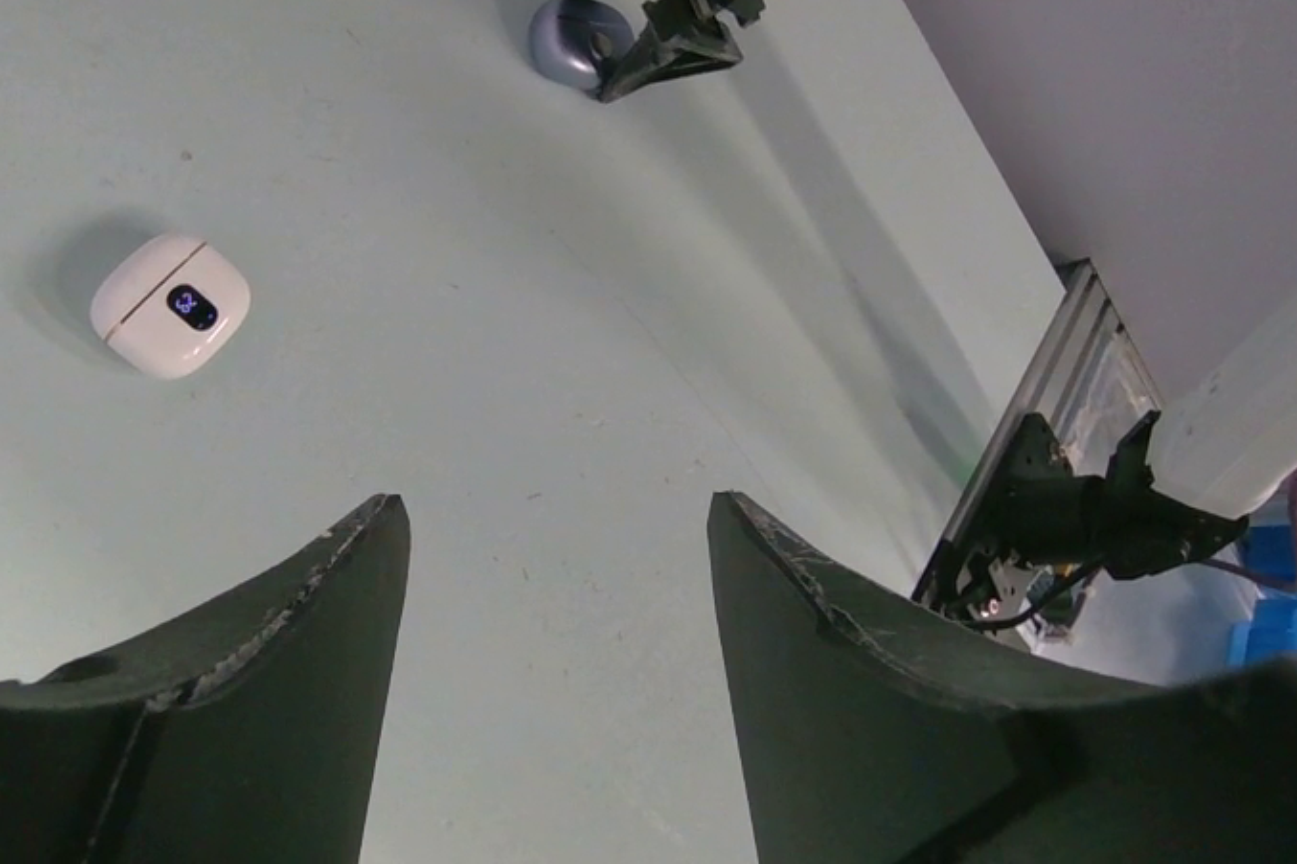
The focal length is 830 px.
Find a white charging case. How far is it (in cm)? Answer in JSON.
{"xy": [173, 297], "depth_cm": 30.4}
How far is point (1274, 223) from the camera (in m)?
0.671
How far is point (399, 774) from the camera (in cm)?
34.2
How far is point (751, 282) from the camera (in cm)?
51.4
